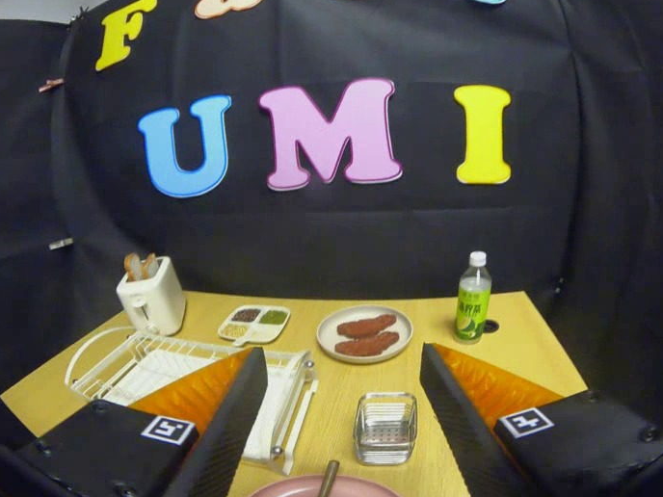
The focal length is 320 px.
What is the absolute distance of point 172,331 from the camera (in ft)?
2.173

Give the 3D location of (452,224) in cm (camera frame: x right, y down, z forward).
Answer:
(31.5, -6.7, 78.0)

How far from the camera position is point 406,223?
0.789 meters

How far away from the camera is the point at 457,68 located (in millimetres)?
626

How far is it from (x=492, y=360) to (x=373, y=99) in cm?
70.7

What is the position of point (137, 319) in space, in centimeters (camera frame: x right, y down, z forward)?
(-44.2, 19.3, 60.7)

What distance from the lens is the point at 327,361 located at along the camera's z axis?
57.1 centimetres

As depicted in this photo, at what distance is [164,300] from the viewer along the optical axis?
64.2 cm

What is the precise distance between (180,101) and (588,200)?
121.9 cm

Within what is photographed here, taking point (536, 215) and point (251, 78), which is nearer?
point (251, 78)

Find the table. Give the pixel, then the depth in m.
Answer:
(510, 338), 0.533 m

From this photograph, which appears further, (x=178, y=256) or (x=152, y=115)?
(x=178, y=256)

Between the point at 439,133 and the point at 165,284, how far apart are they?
78.4 cm

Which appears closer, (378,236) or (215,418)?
(215,418)

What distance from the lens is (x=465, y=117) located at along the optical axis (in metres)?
0.674

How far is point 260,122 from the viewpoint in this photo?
727 mm

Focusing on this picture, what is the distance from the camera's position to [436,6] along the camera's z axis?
1.819 ft

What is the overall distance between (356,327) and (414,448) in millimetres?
329
